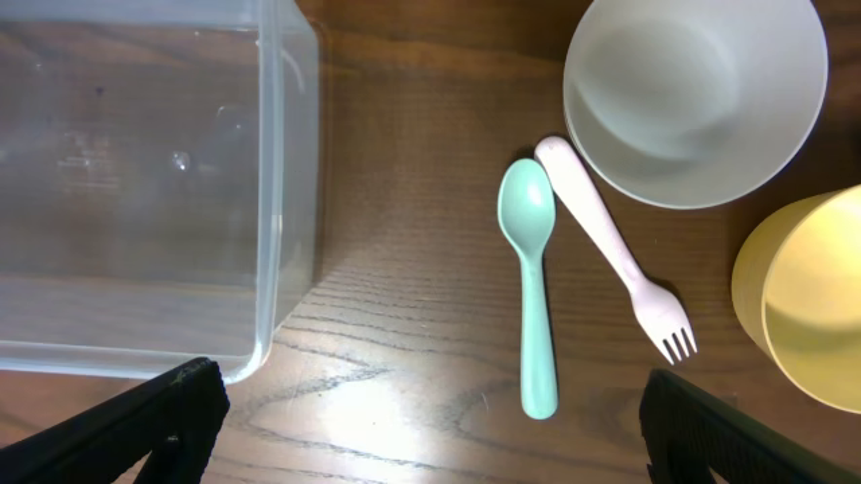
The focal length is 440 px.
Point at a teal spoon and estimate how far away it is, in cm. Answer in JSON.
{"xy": [528, 206], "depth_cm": 25.6}
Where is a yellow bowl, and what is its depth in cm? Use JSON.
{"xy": [797, 270], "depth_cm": 25.3}
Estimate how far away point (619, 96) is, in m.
0.25
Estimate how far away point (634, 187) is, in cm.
22.3
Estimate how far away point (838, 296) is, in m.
0.25
